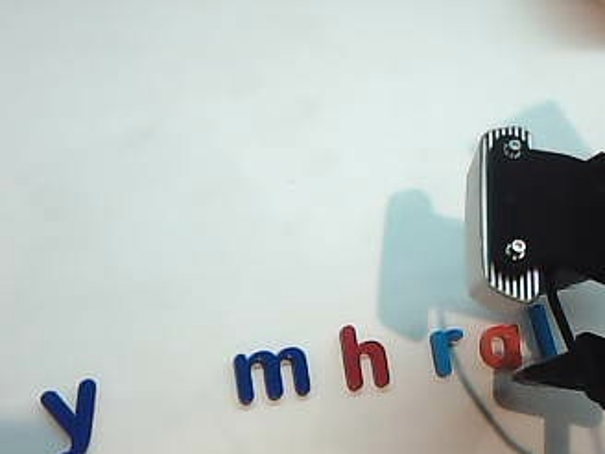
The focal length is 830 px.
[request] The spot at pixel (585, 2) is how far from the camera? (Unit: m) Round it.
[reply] Approximately 0.52 m.
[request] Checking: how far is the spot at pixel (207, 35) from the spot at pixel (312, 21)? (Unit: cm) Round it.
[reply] The distance is about 6 cm.
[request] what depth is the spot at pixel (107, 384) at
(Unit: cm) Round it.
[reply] The camera is 39 cm from the spot at pixel (107, 384).
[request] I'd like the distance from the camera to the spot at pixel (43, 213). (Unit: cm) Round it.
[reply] Approximately 41 cm.
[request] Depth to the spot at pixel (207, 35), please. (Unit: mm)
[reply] Looks like 465 mm.
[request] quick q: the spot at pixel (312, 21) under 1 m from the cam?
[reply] Yes
